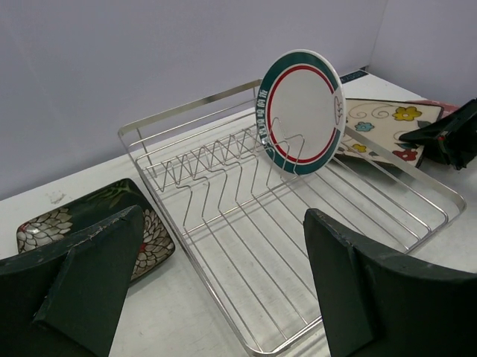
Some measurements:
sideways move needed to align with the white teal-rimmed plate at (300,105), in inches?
4.5 right

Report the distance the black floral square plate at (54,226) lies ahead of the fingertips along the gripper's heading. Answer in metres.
0.152

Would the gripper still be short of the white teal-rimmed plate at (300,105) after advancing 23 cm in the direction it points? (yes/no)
Yes

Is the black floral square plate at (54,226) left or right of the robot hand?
left

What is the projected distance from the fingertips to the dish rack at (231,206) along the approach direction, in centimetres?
19.9

